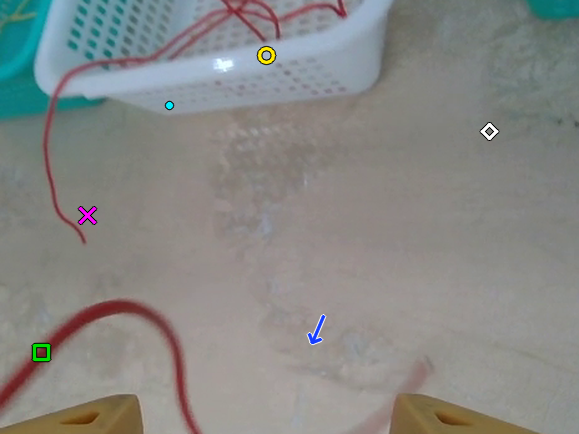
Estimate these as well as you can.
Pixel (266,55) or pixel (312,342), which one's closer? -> pixel (266,55)
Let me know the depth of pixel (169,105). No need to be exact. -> 38 cm
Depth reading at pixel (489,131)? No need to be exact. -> 31 cm
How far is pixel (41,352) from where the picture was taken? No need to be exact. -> 40 cm
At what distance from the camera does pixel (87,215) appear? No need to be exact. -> 43 cm
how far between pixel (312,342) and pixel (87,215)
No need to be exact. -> 25 cm
